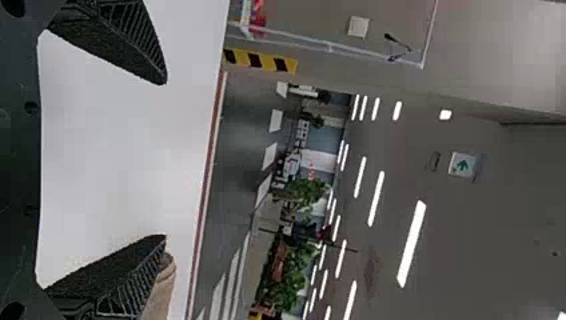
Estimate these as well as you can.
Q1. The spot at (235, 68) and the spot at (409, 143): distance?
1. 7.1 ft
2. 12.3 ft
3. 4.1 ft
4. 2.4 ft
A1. 2

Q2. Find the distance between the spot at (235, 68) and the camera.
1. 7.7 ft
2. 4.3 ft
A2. 1

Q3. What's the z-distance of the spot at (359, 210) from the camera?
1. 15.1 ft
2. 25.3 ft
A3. 2

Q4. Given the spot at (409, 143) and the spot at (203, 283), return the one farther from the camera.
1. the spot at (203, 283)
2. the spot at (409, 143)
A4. 2

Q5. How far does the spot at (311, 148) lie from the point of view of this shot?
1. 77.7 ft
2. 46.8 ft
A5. 2

